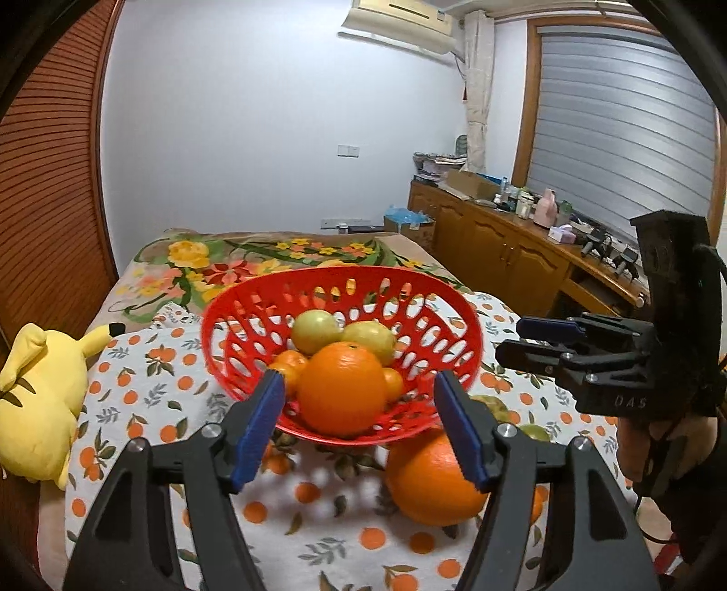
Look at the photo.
Q: Depth reading at the surface at column 392, row 257?
A: Approximately 1308 mm.
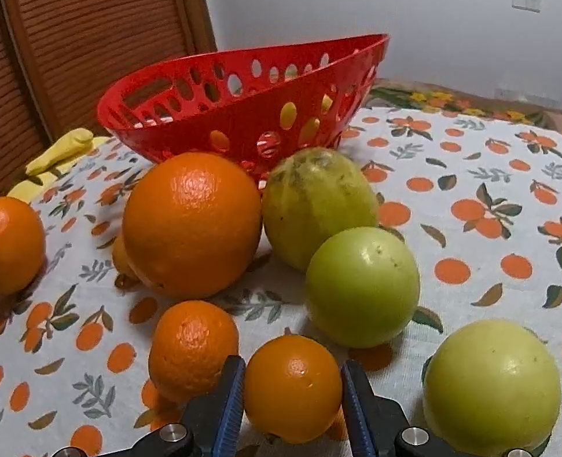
Q: Depth reading at the surface at column 410, row 421?
A: Approximately 121 mm.
